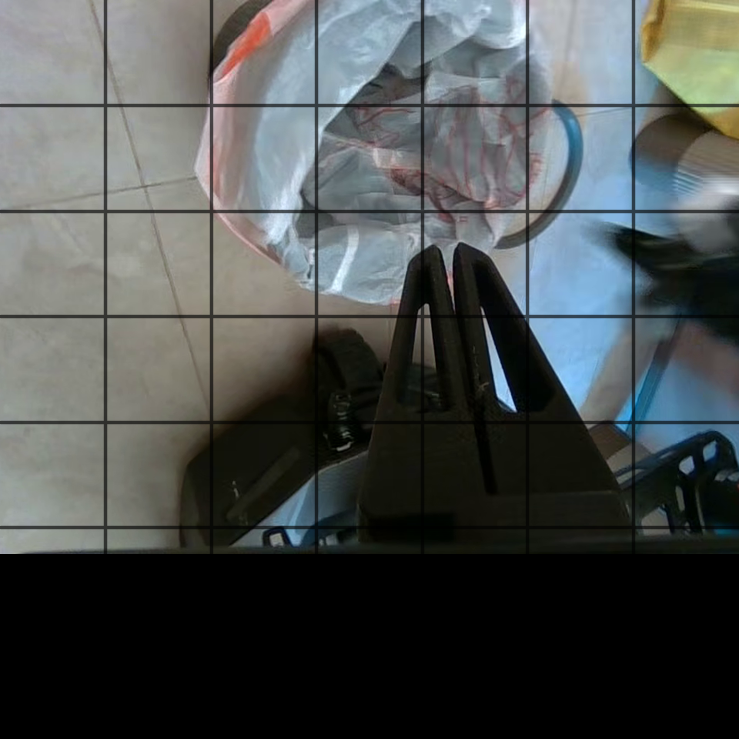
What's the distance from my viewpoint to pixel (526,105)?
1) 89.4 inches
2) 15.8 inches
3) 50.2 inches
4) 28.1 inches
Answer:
2)
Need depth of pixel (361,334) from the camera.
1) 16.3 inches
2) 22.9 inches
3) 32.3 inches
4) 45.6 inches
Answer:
3)
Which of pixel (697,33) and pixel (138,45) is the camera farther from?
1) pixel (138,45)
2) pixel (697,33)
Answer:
2)
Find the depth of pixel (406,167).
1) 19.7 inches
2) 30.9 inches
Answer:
1)
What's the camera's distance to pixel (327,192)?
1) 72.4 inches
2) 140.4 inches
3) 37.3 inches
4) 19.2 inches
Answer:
4)
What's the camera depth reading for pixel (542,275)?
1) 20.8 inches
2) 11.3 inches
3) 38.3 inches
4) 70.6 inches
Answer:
3)
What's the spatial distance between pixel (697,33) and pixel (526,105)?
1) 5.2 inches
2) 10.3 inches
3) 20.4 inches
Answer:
3)
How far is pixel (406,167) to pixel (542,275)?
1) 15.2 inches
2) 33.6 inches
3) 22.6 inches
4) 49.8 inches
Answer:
3)
